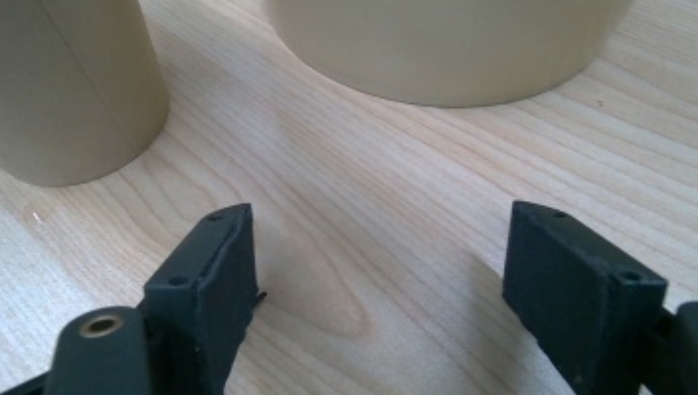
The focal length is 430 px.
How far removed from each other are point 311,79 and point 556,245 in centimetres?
9.7

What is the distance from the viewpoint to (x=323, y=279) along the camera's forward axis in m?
0.11

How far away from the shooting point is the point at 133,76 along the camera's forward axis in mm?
111

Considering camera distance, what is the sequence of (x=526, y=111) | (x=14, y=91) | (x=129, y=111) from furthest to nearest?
1. (x=526, y=111)
2. (x=129, y=111)
3. (x=14, y=91)

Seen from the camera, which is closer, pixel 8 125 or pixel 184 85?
pixel 8 125

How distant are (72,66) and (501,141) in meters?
0.12

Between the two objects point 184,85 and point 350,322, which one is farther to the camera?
point 184,85

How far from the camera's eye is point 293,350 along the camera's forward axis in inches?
3.92

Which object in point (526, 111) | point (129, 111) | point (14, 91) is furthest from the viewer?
point (526, 111)

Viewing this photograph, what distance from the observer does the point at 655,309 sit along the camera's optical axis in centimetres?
6.3

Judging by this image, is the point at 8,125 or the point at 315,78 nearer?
the point at 8,125

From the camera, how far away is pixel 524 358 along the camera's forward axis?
0.326 ft

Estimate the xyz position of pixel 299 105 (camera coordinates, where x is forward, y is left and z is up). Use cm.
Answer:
(13.8, 1.6, 2.9)

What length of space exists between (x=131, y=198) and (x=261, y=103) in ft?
0.16

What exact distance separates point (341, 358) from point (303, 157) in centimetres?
5.8

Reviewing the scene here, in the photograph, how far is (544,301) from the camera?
78mm

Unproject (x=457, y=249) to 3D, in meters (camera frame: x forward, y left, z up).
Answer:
(0.113, -0.029, -0.014)

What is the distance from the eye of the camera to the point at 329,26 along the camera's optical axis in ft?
0.41

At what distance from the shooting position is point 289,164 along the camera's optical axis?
12.6 cm

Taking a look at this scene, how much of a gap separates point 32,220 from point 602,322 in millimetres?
135

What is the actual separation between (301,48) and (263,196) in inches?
2.17

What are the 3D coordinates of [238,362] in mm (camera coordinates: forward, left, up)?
(98, 26, -38)

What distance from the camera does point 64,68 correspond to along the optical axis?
9.3 centimetres
